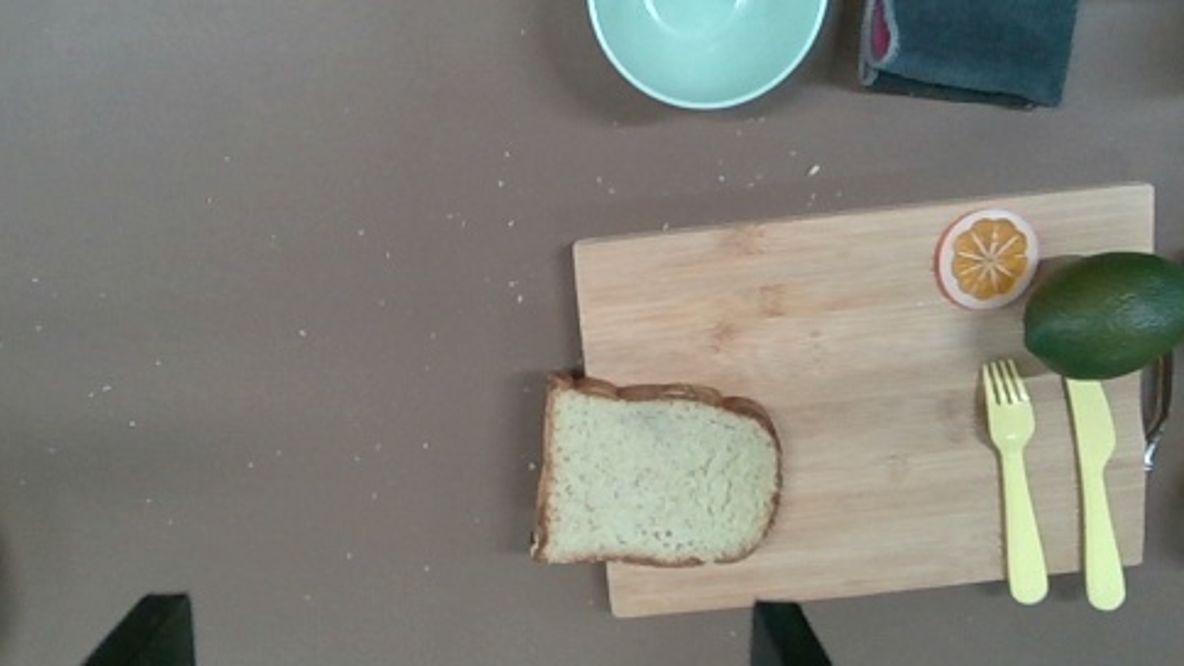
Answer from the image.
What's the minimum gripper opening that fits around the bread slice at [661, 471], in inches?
Something like 5.5in.
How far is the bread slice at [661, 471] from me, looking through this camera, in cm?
It's roughly 55.4cm from the lens.
